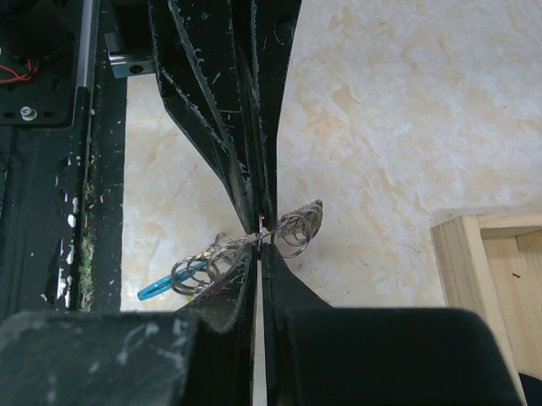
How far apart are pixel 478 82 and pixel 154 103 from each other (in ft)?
1.308

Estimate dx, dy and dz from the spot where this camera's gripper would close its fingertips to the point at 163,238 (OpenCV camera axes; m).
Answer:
(-0.097, 0.011, 0.163)

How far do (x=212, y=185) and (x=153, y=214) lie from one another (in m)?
0.063

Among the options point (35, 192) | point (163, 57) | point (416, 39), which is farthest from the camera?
point (416, 39)

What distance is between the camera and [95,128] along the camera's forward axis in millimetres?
352

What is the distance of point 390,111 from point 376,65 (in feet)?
0.214

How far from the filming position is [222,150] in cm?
14.2

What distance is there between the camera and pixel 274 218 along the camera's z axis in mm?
142

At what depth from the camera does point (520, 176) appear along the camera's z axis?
384 millimetres

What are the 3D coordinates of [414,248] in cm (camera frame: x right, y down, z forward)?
(14.8, 4.4, 34.0)

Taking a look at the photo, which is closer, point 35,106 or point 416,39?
point 35,106

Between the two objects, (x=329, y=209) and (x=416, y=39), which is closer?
(x=329, y=209)

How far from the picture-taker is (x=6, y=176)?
30.5cm

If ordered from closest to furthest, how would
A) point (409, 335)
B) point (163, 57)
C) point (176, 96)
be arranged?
point (409, 335) → point (163, 57) → point (176, 96)

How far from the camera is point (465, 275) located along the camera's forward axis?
297mm

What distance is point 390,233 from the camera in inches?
13.45

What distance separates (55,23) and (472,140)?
1.552 feet

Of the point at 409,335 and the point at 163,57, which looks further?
the point at 163,57

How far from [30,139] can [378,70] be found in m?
0.390

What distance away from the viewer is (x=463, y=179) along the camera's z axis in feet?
1.221

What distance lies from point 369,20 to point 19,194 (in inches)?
17.57

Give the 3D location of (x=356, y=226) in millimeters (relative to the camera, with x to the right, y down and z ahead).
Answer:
(88, 21, 339)

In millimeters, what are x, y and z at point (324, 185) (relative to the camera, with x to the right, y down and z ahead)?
(56, -21, 348)

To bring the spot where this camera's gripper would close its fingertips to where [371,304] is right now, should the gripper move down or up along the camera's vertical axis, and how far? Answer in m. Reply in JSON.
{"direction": "down", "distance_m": 0.075}

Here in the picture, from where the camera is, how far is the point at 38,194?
307 millimetres

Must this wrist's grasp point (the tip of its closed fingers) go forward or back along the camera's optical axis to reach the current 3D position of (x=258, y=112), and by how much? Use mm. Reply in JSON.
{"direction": "back", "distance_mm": 28}

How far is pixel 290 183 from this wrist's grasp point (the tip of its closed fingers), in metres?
0.202
